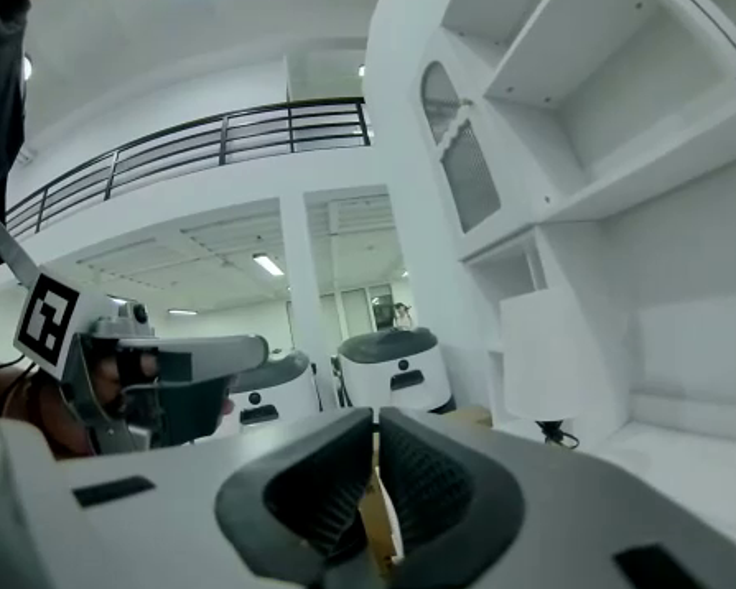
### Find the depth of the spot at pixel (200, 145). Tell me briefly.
From the lens, the spot at pixel (200, 145) is about 7.2 feet away.

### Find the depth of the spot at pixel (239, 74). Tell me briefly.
From the lens, the spot at pixel (239, 74) is about 8.4 feet away.

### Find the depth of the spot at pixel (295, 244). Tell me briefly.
From the lens, the spot at pixel (295, 244) is about 6.6 feet away.

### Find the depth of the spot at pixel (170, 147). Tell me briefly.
From the lens, the spot at pixel (170, 147) is about 7.1 feet away.

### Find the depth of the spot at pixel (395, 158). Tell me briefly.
From the lens, the spot at pixel (395, 158) is about 6.1 feet away.

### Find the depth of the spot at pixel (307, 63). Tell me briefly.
From the lens, the spot at pixel (307, 63) is about 8.9 feet away.

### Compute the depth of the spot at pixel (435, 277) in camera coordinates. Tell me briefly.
In camera coordinates, the spot at pixel (435, 277) has a depth of 5.1 feet.

